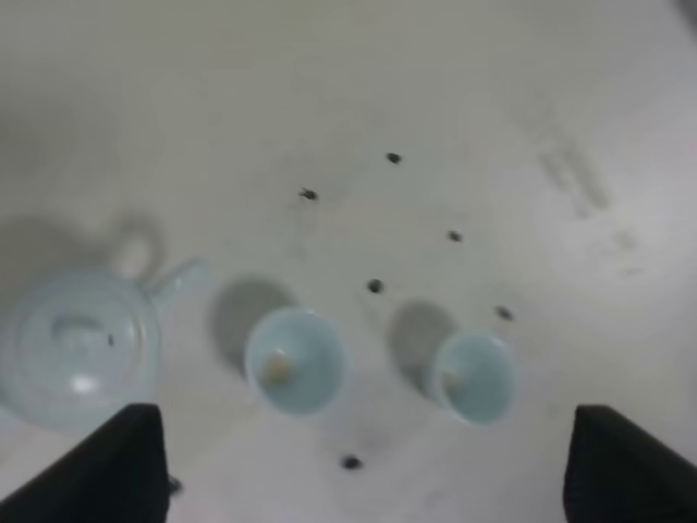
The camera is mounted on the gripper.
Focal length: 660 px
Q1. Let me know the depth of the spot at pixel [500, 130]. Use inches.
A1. About 20.9 inches

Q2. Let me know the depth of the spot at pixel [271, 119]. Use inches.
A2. About 16.9 inches

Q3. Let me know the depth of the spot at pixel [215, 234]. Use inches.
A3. About 15.5 inches

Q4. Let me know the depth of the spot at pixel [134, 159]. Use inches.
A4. About 15.0 inches

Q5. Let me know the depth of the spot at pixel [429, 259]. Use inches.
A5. About 18.3 inches

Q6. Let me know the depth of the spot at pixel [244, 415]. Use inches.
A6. About 14.8 inches

